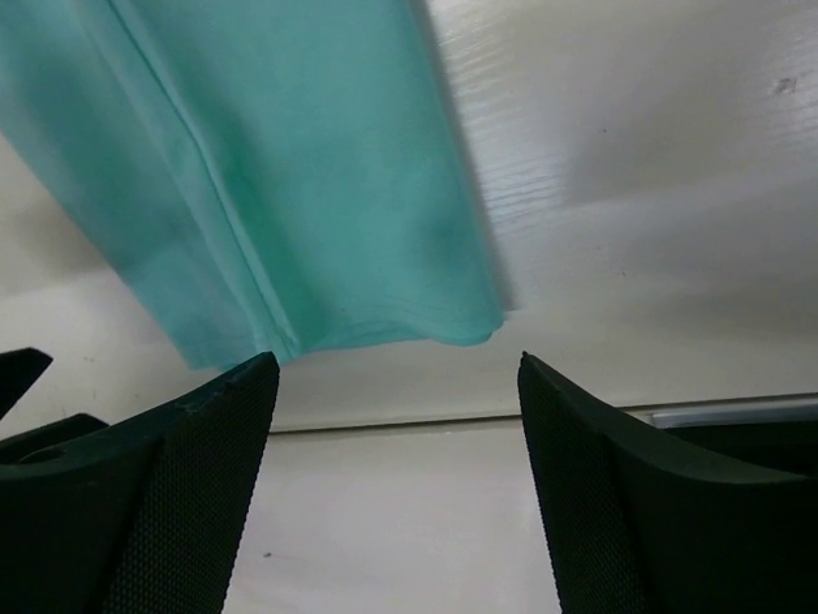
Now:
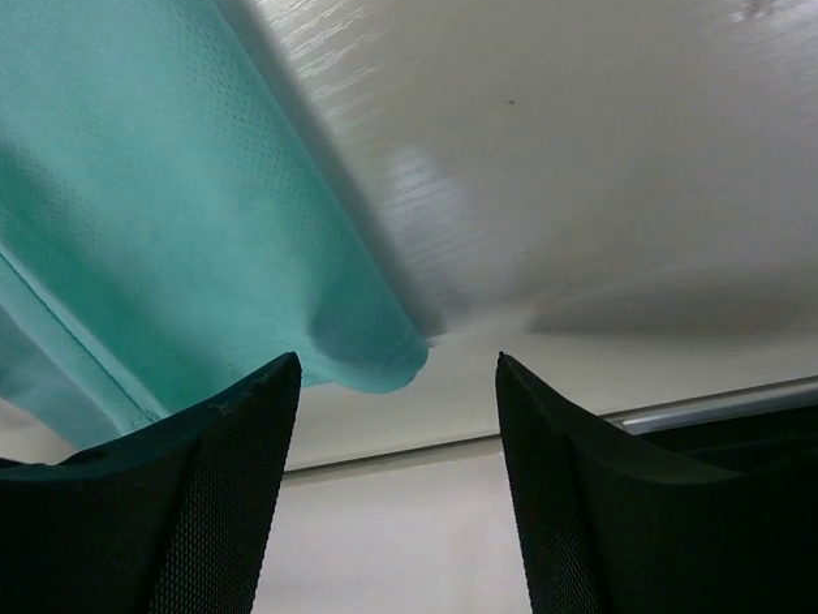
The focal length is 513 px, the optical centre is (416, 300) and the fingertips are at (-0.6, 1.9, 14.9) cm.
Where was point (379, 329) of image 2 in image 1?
[471, 292]
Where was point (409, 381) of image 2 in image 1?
[484, 341]
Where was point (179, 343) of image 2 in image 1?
[310, 282]
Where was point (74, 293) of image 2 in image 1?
[253, 222]
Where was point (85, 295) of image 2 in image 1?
[259, 225]
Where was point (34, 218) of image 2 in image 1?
[244, 166]
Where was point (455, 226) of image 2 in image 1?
[546, 218]
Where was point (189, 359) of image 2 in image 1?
[314, 297]
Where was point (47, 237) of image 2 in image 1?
[246, 179]
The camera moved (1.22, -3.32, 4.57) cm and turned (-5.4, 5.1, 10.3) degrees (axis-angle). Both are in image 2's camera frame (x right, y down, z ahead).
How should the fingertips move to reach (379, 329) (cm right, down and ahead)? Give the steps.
Match in image 1: (471, 292)
Lens distortion: small
With the camera's turn undone = (471, 292) rotated by (5.4, -5.1, -10.3) degrees = (419, 238)
Parallax in y = 238 - 329 = -91 px
Pixels from centre = 238 - 300 = -62 px
Depth = (focal length * move down - pixels from centre * move ahead) / parallax = (513 * (-3.32) - (-62) * 4.57) / (-91) = (-1703.16 - (-283.34)) / (-91) = -1419.82 / (-91) = 15.6 cm
Right of the camera = (x - centre x) * depth / focal length = (379 - 416) * 15.6 / 513 = -1.1 cm
Down from the camera = (y - centre y) * depth / focal length = (329 - 300) * 15.6 / 513 = 0.9 cm
Offset = (right, down, depth) - fingertips = (-1.1, 0.9, 15.6) - (-0.6, 1.9, 14.9) = (-0.5, -1.0, 0.7) cm
Between the fingers? maybe
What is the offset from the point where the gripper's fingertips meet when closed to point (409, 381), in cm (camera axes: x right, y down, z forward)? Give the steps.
Match in image 1: (484, 341)
Lens distortion: small
With the camera's turn undone = (484, 341) rotated by (5.4, -5.1, -10.3) degrees = (440, 284)
Parallax in y = 284 - 381 = -97 px
Pixels from centre = 284 - 300 = -16 px
Depth = (focal length * move down - pixels from centre * move ahead) / parallax = (513 * (-3.32) - (-16) * 4.57) / (-97) = (-1703.16 - (-73.12)) / (-97) = -1630.04 / (-97) = 16.8 cm
Right of the camera = (x - centre x) * depth / focal length = (409 - 416) * 16.8 / 513 = -0.2 cm
Down from the camera = (y - centre y) * depth / focal length = (381 - 300) * 16.8 / 513 = 2.7 cm
Offset = (right, down, depth) - fingertips = (-0.2, 2.7, 16.8) - (-0.6, 1.9, 14.9) = (0.4, 0.8, 1.9) cm
Between the fingers? no
